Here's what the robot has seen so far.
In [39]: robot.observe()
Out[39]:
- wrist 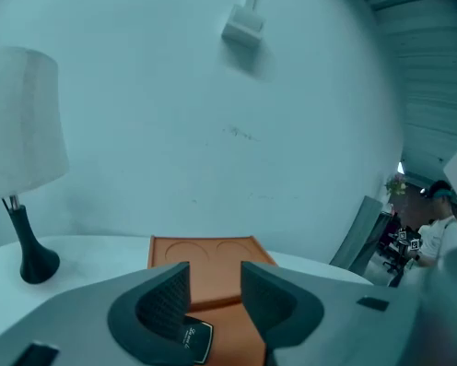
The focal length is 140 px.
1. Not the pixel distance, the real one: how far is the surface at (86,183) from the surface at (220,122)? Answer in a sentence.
The distance of the surface at (86,183) from the surface at (220,122) is about 35.2 cm.
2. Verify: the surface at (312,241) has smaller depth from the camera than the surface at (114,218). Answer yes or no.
no
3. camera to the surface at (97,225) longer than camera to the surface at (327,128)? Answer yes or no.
no
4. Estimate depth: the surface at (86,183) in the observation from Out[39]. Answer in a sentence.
The surface at (86,183) in the observation from Out[39] sits 23.6 cm from the camera.
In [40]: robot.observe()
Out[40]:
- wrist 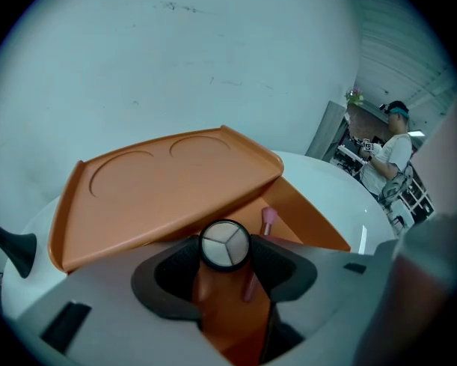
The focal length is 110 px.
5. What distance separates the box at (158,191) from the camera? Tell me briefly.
The depth of the box at (158,191) is 8.7 cm.
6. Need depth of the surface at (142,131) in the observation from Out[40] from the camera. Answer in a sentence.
The photo places the surface at (142,131) in the observation from Out[40] at a depth of 18.2 cm.
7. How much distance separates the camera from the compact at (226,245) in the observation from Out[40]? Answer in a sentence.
The camera sees the compact at (226,245) in the observation from Out[40] at a depth of 8.8 cm.
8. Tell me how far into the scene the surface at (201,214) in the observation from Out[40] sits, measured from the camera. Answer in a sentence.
The camera's distance to the surface at (201,214) in the observation from Out[40] comes out to 8.2 cm.
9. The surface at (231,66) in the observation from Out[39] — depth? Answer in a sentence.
Along the camera's viewing axis, the surface at (231,66) in the observation from Out[39] is 27.8 cm out.
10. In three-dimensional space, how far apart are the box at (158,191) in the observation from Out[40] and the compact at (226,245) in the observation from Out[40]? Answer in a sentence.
distance from the box at (158,191) in the observation from Out[40] to the compact at (226,245) in the observation from Out[40] is roughly 7.4 cm
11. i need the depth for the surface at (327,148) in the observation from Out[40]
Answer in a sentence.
The surface at (327,148) in the observation from Out[40] lies at roughly 66.7 cm from the camera.
